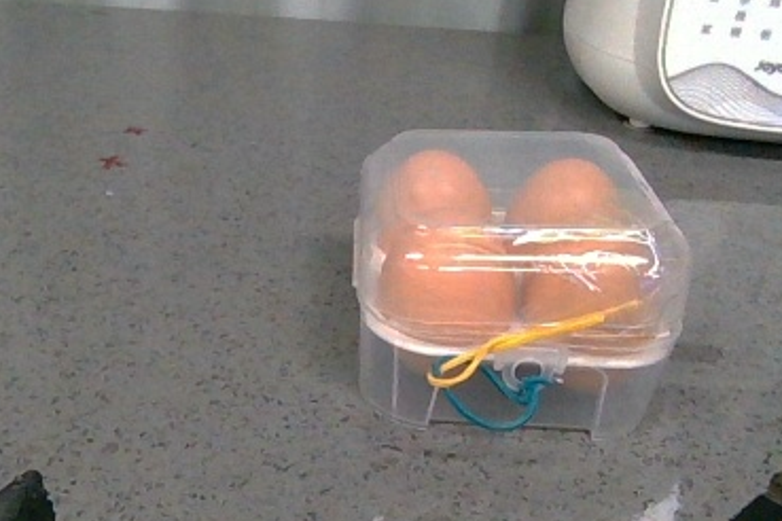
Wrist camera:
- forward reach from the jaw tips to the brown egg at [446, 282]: 0.144 metres
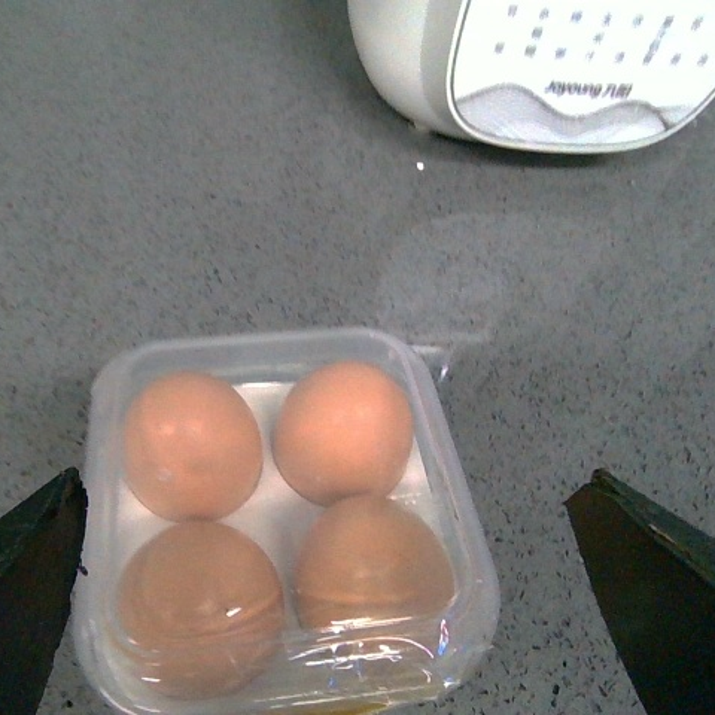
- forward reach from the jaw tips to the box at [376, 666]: 0.010 metres
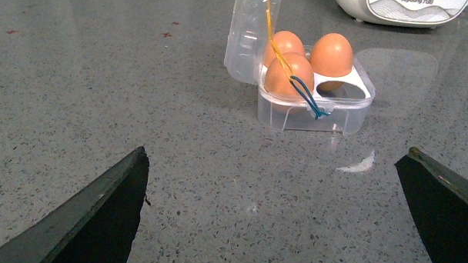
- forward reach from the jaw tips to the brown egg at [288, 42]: 0.194 metres
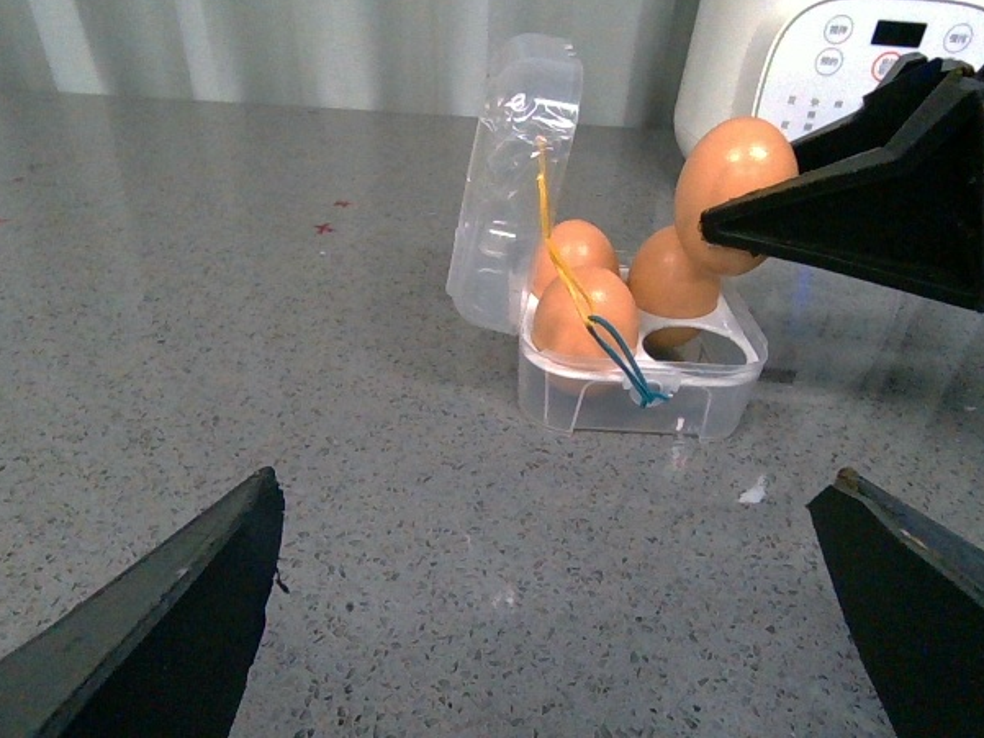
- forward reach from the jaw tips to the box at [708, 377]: 0.133 metres
